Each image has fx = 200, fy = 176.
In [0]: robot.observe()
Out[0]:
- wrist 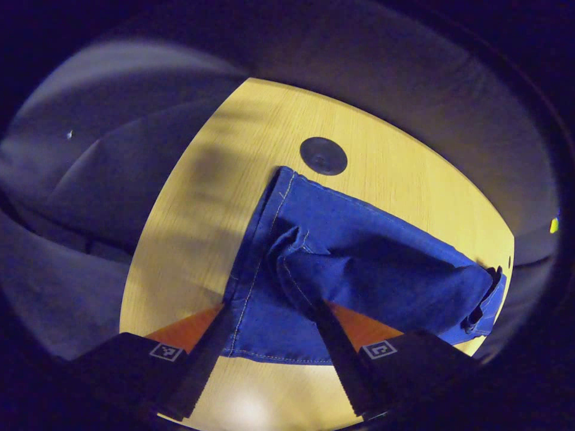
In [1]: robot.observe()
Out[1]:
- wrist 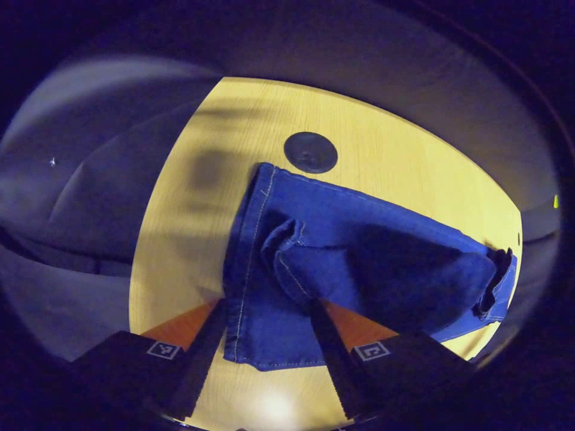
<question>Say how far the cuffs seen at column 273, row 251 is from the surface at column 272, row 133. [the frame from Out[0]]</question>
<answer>0.134 metres</answer>
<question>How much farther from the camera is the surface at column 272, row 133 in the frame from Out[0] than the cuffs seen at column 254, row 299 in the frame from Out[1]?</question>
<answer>0.046 metres</answer>
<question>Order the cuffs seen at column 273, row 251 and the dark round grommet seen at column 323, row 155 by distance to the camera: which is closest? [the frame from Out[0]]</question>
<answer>The cuffs</answer>
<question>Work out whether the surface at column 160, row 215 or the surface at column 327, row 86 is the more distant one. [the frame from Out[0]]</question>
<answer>The surface at column 327, row 86</answer>
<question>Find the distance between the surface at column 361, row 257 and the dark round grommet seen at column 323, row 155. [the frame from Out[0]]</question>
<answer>0.119 metres</answer>
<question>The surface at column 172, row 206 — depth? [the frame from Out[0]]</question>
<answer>0.144 metres</answer>
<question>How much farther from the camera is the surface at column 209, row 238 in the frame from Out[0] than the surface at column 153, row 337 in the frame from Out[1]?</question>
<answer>0.081 metres</answer>
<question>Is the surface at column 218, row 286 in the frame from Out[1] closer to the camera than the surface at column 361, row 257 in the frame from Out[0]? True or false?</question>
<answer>True</answer>
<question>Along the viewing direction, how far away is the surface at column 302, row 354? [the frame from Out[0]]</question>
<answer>0.123 metres</answer>
